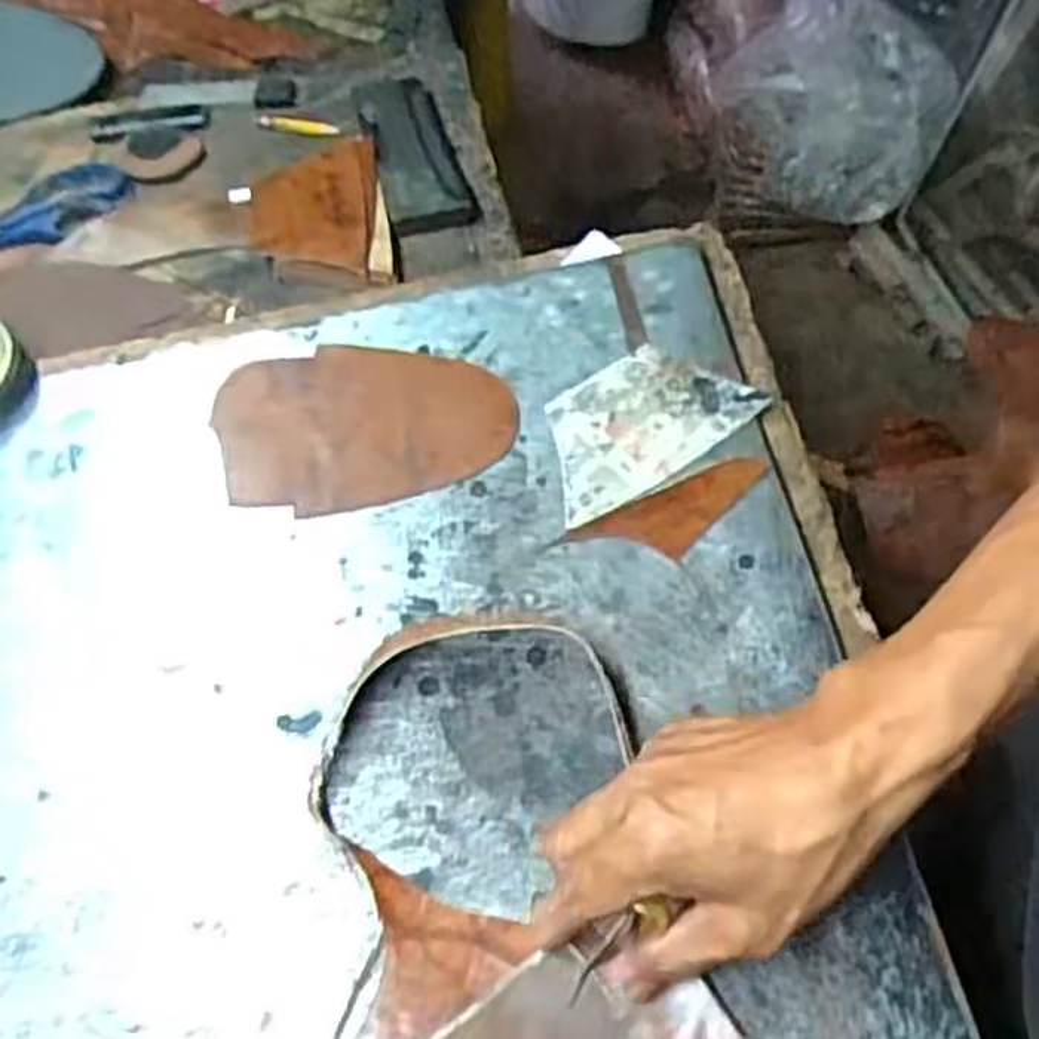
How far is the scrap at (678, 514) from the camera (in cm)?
50.4
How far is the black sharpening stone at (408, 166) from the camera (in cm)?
68.3
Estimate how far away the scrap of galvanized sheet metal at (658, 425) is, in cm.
53.1
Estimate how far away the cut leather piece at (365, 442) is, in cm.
55.0
